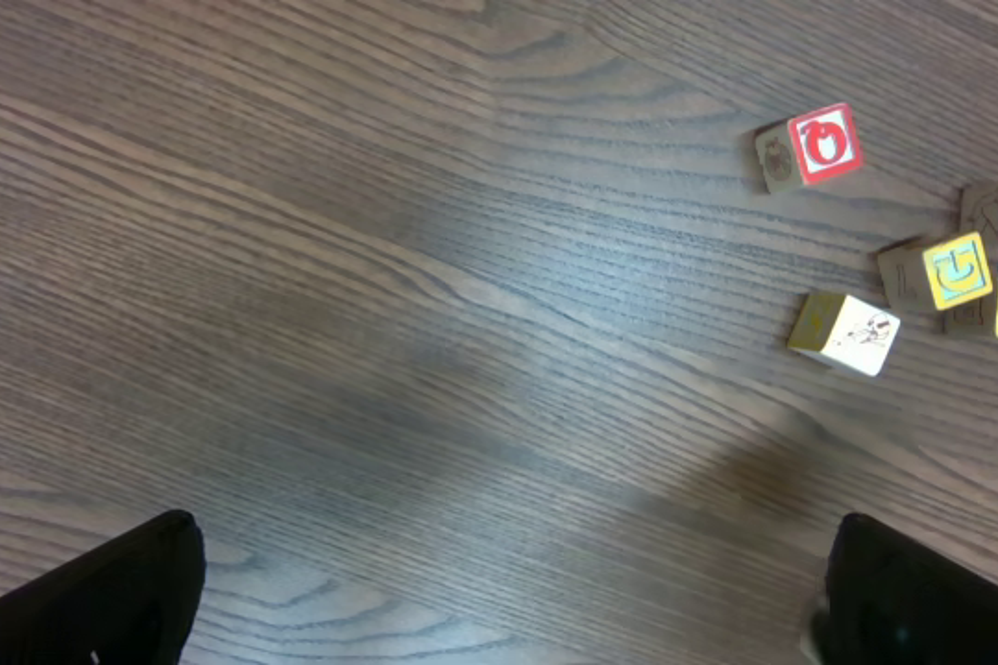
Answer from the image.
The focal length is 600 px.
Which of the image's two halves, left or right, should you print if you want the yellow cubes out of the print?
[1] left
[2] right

1

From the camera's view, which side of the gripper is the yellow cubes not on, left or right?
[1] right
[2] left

2

